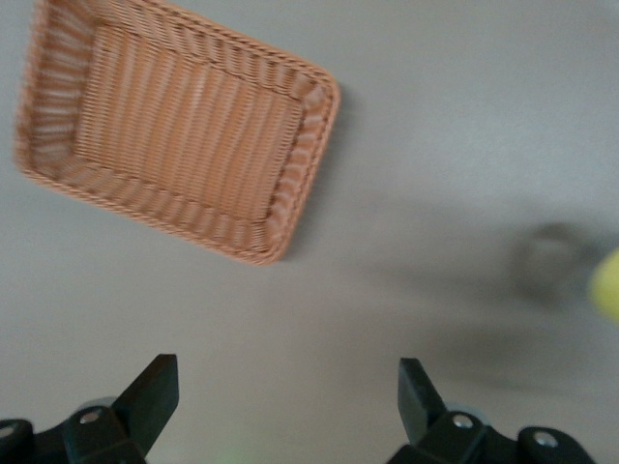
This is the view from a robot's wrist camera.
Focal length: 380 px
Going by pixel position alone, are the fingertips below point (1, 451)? No.
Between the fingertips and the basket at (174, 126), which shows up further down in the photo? The fingertips.
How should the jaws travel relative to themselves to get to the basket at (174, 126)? 17.0cm left / 17.7cm up / 33.9cm forward.
